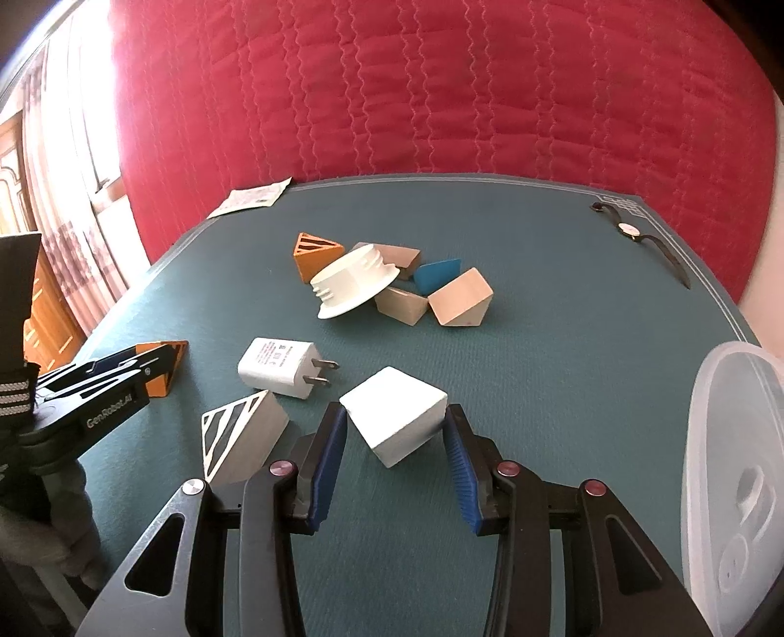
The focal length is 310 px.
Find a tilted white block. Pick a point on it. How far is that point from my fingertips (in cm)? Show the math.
Where the fingertips would meet: pixel (394, 421), depth ≈ 12.9 cm
Tilted white block: pixel (395, 422), depth ≈ 10.7 cm
Ahead = object depth - fingertip depth = 10.7 - 12.9 = -2.2 cm
Right of the fingertips ≈ 0.0 cm
Down from the fingertips ≈ -0.6 cm
Distance = √(ahead² + right² + down²) = √((-2.2)² + 0.0² + (-0.6)²) = 2.3 cm
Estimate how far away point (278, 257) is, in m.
0.294
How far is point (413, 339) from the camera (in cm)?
19.4
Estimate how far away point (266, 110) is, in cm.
38.4
